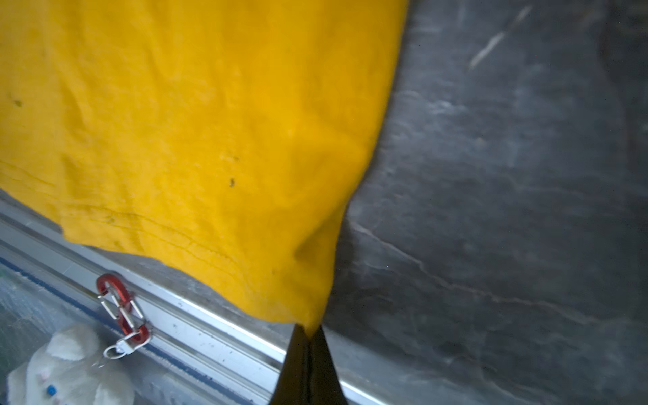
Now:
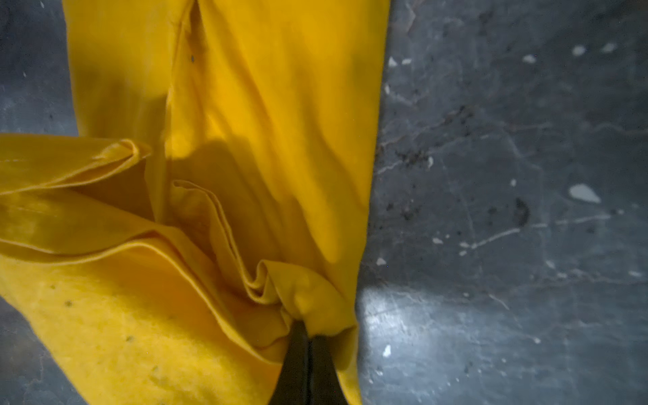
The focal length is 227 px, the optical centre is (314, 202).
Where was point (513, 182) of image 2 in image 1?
moved
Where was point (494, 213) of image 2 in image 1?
moved
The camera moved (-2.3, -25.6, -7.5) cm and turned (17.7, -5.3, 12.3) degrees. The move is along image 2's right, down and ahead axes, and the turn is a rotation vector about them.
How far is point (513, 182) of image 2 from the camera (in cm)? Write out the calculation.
Same point in image 1: it moved, so can't triangulate
Depth: about 9.0 cm
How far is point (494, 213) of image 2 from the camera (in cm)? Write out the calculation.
Same point in image 1: it moved, so can't triangulate
Depth: about 9.4 cm
